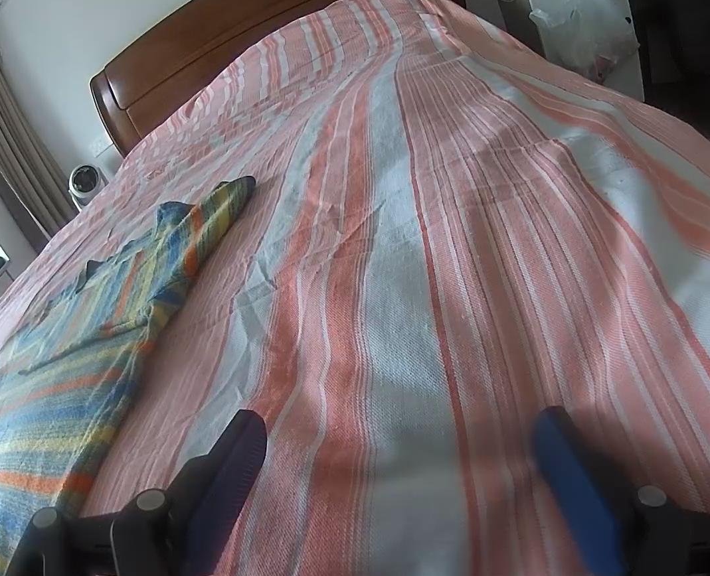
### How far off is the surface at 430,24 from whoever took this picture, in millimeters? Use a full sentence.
In camera coordinates, the surface at 430,24 has a depth of 1053 mm.

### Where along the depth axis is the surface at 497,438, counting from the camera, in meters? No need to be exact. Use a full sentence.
The z-distance from the camera to the surface at 497,438 is 0.09 m.

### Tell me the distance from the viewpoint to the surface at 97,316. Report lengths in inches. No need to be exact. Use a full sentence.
Measured from the camera, the surface at 97,316 is 12 in away.

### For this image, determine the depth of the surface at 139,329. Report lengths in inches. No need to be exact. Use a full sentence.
The distance from the camera to the surface at 139,329 is 9 in.

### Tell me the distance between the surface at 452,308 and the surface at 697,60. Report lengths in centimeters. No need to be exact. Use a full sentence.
In the real scene, the surface at 452,308 and the surface at 697,60 are separated by 159 cm, point to point.

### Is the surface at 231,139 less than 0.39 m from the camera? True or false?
false

